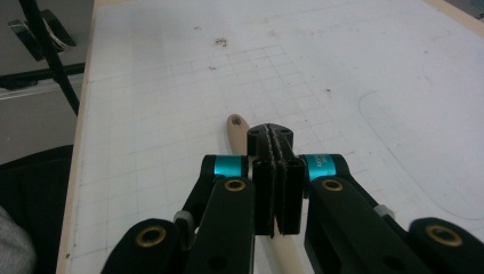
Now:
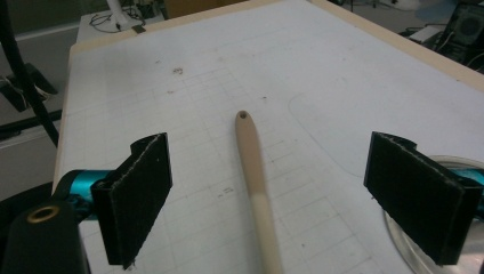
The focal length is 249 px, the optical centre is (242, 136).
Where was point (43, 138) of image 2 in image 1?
[58, 92]
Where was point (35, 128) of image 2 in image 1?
[51, 80]
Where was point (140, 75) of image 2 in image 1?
[176, 43]
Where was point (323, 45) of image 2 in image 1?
[398, 30]
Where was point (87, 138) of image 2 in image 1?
[112, 115]
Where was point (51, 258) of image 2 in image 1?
on the gripper
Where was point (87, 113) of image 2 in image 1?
[113, 83]
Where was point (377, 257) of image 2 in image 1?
out of view
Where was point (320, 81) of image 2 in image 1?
[396, 77]
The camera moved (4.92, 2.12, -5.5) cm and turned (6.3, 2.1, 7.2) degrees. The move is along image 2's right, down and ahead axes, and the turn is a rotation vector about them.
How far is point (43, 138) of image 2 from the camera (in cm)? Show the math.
In image 1: (58, 92)
Lens distortion: small
Without the rotation = (58, 92) rotated by (-6.3, -2.1, -7.2) degrees = (43, 143)
Shift in y = 143 - 138 = 5 px, too small to triangulate
Depth by eye ~ 127.7 cm
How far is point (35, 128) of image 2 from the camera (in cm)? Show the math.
In image 1: (51, 80)
Lens distortion: small
Without the rotation = (51, 80) rotated by (-6.3, -2.1, -7.2) degrees = (35, 132)
Shift in y = 132 - 128 = 4 px, too small to triangulate
Depth by eye ~ 133.6 cm
